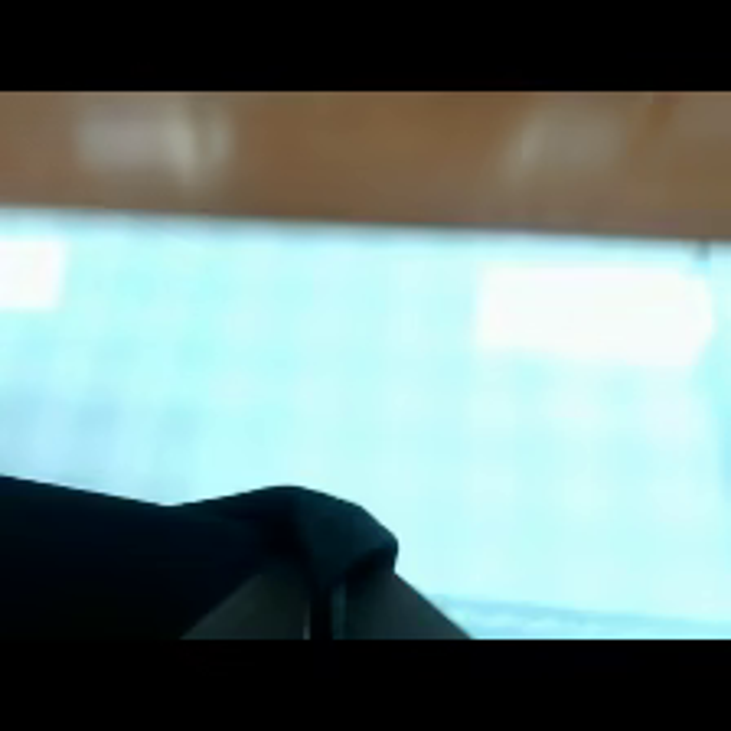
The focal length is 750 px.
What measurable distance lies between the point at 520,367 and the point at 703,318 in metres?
0.172

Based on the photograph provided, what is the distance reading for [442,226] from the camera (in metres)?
0.719

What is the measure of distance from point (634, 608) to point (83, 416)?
1.585 feet

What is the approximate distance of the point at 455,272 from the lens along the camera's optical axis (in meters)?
0.712

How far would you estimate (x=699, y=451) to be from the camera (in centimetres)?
62.6

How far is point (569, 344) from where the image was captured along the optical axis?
0.675 meters

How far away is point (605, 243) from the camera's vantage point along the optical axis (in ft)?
2.333

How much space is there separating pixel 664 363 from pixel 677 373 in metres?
0.014

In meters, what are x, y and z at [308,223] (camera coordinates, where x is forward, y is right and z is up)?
(0.727, -0.009, 0.178)

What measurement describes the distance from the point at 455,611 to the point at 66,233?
1.677 feet

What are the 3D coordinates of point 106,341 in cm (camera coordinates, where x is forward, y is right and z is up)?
(69.3, -19.6, 6.0)

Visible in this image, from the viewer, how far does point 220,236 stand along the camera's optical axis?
2.420 ft

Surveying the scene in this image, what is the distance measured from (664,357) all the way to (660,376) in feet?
0.067

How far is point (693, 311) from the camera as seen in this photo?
679 millimetres

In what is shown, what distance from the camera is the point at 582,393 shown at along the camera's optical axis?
0.654m

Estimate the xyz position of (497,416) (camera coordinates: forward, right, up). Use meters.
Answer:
(0.650, 0.157, -0.009)

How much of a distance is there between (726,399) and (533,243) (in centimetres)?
22.1

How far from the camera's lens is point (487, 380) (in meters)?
0.664
